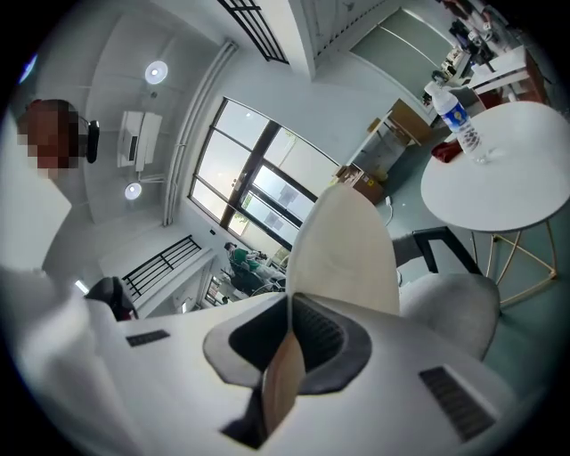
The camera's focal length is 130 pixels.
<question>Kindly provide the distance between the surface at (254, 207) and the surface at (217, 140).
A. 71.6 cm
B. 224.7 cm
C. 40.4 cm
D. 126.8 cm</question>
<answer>B</answer>
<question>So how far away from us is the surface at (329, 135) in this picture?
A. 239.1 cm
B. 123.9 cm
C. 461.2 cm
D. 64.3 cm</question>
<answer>A</answer>
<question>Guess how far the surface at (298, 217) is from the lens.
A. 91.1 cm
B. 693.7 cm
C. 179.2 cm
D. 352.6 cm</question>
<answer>D</answer>
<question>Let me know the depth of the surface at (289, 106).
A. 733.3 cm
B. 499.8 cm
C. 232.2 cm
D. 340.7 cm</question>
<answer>C</answer>
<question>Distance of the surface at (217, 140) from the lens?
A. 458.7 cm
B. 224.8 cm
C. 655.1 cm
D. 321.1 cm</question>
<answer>D</answer>
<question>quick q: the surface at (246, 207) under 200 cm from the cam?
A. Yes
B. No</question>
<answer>B</answer>
